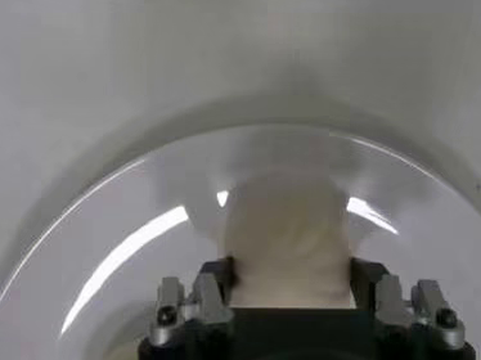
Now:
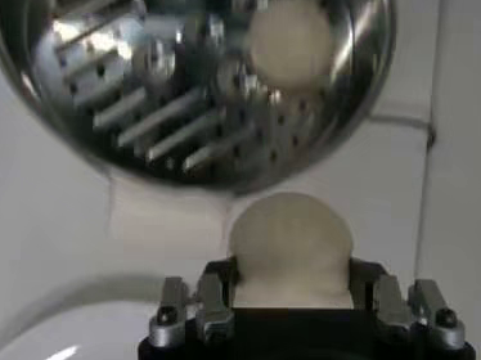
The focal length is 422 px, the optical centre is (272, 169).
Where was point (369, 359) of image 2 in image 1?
on the gripper
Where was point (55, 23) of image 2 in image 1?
out of view
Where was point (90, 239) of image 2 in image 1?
[159, 35]
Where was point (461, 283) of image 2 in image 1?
out of view
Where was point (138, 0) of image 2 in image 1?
out of view
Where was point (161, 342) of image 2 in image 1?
on the gripper
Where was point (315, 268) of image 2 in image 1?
moved
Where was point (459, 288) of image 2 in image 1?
out of view
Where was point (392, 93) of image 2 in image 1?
out of view
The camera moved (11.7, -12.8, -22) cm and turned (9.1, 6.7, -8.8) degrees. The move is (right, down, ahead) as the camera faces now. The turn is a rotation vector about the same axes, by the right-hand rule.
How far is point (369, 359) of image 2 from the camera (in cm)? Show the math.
In image 1: it moves with the camera, so can't triangulate
Estimated depth ≈ 13.8 cm
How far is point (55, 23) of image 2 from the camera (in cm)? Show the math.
In image 1: out of view, so can't triangulate
Estimated depth ≈ 34.3 cm
